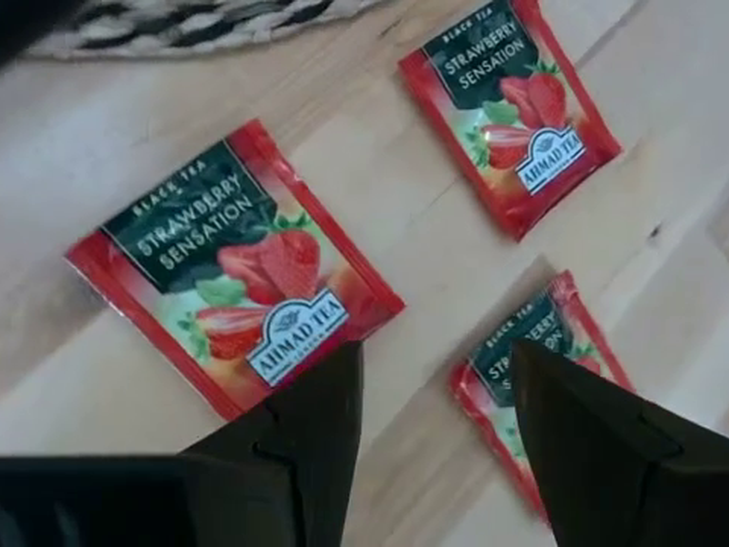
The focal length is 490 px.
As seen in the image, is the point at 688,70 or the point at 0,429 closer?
the point at 0,429

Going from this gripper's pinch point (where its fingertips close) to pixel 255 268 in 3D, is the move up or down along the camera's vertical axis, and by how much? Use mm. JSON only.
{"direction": "up", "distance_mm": 22}

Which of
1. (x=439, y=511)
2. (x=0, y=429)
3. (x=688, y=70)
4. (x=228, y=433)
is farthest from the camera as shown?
(x=688, y=70)

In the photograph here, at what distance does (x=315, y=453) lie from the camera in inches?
2.64

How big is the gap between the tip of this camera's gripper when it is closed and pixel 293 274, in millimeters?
64

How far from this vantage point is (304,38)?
159mm

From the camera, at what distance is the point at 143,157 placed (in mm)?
145

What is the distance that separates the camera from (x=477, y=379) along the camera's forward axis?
0.173 m

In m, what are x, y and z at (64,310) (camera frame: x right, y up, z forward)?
(-0.082, -0.010, 0.139)

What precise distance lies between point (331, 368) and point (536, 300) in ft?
0.379

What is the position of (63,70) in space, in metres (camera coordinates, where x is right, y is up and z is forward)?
(-0.082, 0.055, 0.139)

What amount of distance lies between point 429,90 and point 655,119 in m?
0.109

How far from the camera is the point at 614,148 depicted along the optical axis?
0.631 feet

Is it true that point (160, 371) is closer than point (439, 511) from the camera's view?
Yes

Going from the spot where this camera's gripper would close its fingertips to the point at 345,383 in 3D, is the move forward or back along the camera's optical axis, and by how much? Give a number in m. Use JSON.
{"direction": "back", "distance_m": 0.024}

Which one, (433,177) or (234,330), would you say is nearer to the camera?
(234,330)

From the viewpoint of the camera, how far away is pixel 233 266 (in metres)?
0.149

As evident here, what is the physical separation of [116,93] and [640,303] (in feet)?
0.673

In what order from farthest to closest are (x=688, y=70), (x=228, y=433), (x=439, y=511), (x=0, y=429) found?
(x=688, y=70) > (x=439, y=511) > (x=0, y=429) > (x=228, y=433)

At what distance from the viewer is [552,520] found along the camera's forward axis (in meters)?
0.084

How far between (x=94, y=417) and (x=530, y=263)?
0.151 metres

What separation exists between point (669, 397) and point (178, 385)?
0.647ft

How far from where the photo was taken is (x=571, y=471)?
0.247 feet

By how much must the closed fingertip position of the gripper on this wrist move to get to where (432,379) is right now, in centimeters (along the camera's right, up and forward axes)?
(0.7, -1.7, 6.3)

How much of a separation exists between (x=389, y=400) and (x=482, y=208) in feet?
0.249

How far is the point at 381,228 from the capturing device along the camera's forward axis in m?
0.167

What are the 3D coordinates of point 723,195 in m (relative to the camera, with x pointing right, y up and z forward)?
(0.167, 0.036, 0.217)
